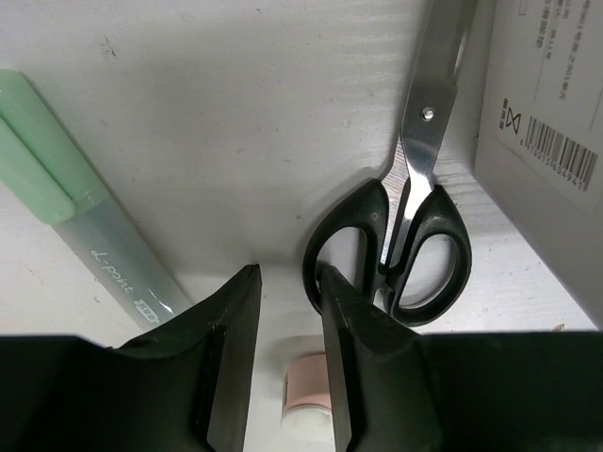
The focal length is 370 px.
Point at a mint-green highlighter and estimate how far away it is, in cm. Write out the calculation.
Position in the image: (44, 169)
Edge pixels: (47, 223), (101, 183)
Span in the image = sqrt((101 - 47)**2 + (223 - 183)**2) = 67 px
Actual span ~ 2.1 cm
Depth = focal length * actual span / span in the image = 370 * 2.1 / 67 = 11.6 cm
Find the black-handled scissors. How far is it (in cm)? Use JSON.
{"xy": [400, 209], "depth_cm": 13.2}
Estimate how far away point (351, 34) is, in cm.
10.4
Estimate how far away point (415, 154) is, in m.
0.122
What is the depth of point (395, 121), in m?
0.117
